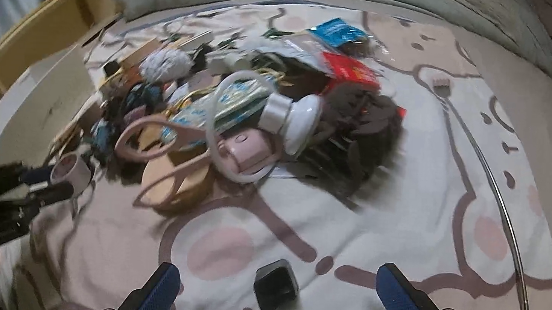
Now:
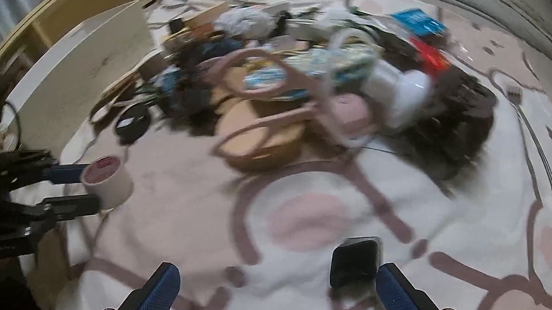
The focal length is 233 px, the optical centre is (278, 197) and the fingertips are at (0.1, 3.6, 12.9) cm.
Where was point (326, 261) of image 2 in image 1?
[237, 286]
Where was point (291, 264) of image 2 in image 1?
[208, 291]
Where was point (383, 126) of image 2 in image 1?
[283, 153]
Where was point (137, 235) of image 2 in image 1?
[91, 278]
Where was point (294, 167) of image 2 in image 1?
[207, 205]
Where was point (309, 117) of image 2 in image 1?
[210, 160]
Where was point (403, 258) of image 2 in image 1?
[310, 275]
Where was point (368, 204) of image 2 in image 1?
[270, 231]
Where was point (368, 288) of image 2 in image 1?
[280, 305]
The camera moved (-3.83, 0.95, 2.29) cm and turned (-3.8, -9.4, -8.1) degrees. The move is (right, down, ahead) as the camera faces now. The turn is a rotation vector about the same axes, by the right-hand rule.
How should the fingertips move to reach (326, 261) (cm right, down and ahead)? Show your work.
Match in image 1: (237, 286)
Lens distortion: too large to triangulate
Depth by eye ~ 12.7 cm
Right of the camera ~ 2.8 cm
Down from the camera ~ 3.7 cm
From the fingertips = (right, down, depth) - fingertips = (2.8, 3.7, 12.7) - (0.1, 3.6, 12.9) = (2.7, 0.1, -0.2) cm
Is that point where the fingertips would close? maybe
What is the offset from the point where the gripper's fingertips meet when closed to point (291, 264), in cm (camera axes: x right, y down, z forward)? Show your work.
Match in image 1: (208, 291)
Lens distortion: too large to triangulate
Depth by eye ~ 13.0 cm
Right of the camera ~ 0.7 cm
Down from the camera ~ 3.9 cm
From the fingertips = (right, down, depth) - fingertips = (0.7, 3.9, 13.0) - (0.1, 3.6, 12.9) = (0.6, 0.3, 0.1) cm
Is that point where the fingertips would close? yes
